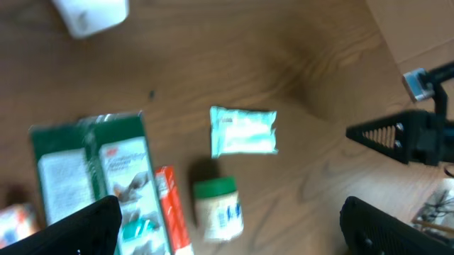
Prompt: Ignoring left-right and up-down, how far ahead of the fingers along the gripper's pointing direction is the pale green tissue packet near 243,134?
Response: 29.4 cm.

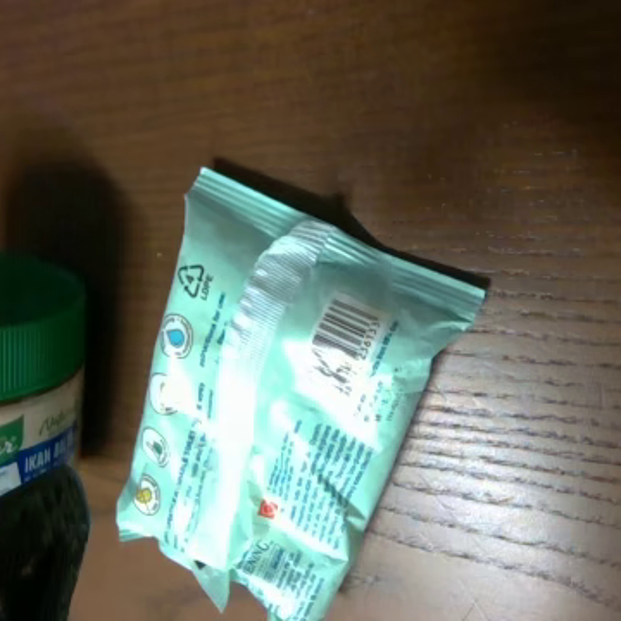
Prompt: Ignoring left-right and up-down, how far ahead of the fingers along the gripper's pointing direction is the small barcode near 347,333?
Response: 5.3 cm.

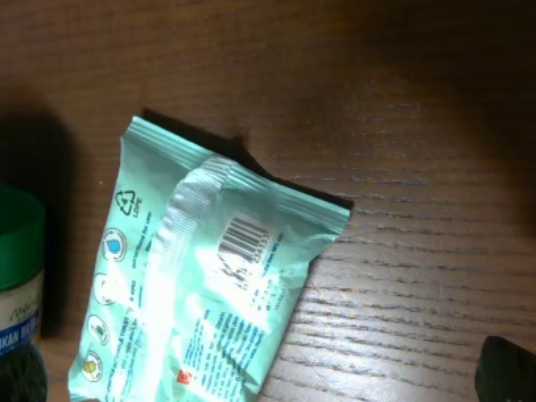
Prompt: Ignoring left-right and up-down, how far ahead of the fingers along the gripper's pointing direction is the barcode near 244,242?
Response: 5.2 cm.

